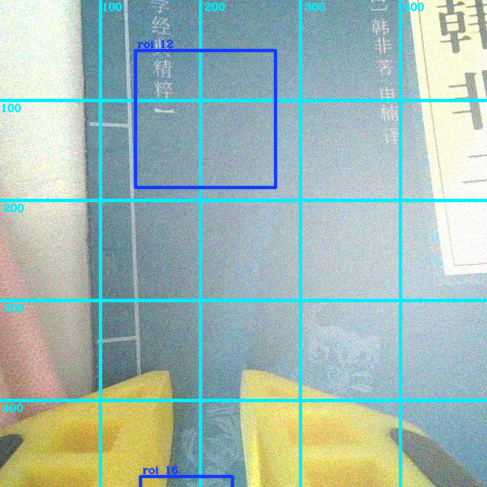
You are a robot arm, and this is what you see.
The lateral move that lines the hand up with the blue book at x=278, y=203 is 1.8 centimeters right.
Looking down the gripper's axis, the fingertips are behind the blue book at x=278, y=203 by 2.4 centimeters.
